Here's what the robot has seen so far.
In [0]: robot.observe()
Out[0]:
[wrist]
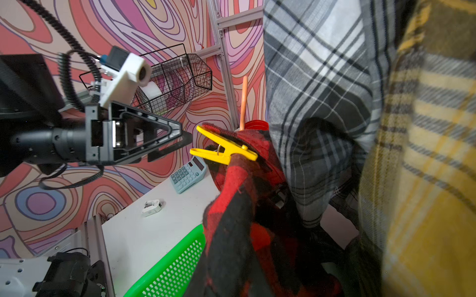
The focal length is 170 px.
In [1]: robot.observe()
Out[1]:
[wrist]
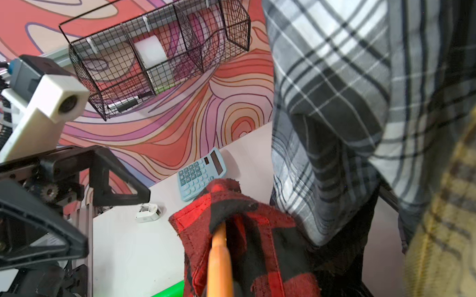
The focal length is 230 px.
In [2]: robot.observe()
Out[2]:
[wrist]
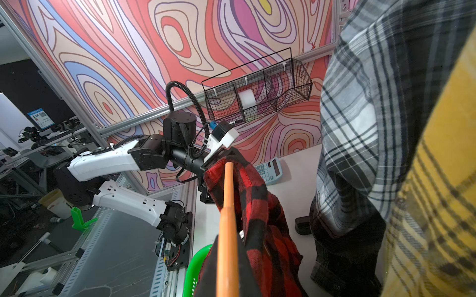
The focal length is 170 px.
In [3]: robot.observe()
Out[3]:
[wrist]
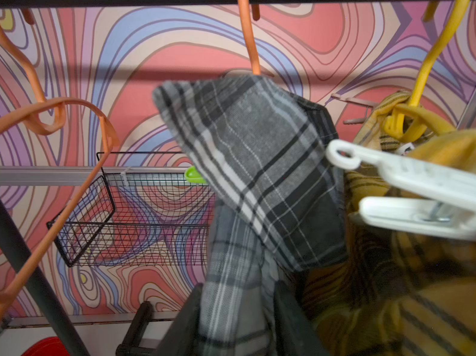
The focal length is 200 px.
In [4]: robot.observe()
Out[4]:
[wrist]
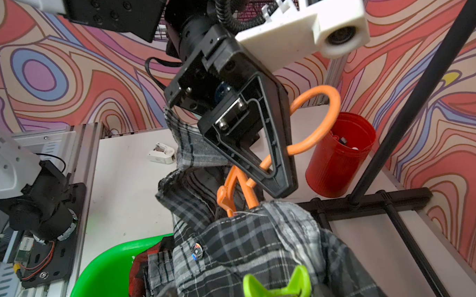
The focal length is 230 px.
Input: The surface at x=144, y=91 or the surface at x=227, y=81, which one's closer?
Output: The surface at x=227, y=81.
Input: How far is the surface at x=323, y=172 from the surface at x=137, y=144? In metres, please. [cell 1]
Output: About 0.658 m.
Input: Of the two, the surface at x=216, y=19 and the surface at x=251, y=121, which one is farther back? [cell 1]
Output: The surface at x=251, y=121.
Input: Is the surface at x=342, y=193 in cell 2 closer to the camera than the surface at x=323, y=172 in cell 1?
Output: No.
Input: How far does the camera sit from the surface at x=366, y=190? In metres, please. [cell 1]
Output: About 0.151 m.
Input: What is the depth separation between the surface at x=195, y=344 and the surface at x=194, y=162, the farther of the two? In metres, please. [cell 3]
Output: About 0.023 m.
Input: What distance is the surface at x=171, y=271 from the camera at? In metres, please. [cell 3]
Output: About 0.609 m.
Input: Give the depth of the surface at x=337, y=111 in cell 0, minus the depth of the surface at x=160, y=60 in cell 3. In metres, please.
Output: -0.291 m.
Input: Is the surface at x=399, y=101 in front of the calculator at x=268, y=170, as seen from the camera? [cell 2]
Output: Yes.
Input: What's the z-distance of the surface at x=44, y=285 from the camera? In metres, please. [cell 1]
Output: About 0.371 m.
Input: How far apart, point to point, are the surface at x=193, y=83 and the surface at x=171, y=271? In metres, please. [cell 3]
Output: About 0.633 m.
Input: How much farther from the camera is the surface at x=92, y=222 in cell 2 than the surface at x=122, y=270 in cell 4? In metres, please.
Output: 0.483 m.
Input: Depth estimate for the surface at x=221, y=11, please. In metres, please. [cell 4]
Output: About 0.183 m.
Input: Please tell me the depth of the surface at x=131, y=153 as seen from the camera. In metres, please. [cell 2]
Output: About 0.398 m.
